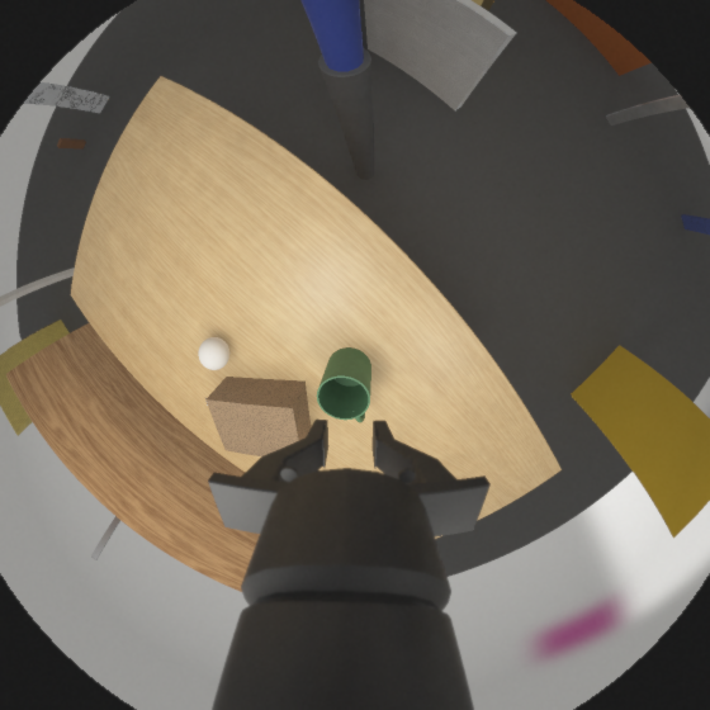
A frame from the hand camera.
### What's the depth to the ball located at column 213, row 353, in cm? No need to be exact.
Approx. 44 centimetres

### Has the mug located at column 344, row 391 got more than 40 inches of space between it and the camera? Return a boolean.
False

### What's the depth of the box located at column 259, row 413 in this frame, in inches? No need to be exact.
Approx. 18 inches

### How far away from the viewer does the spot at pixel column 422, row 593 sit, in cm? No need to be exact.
Approx. 3 centimetres

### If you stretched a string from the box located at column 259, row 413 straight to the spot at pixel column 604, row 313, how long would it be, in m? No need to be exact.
Approx. 2.06 metres

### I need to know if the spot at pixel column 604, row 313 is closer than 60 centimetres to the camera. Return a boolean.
False

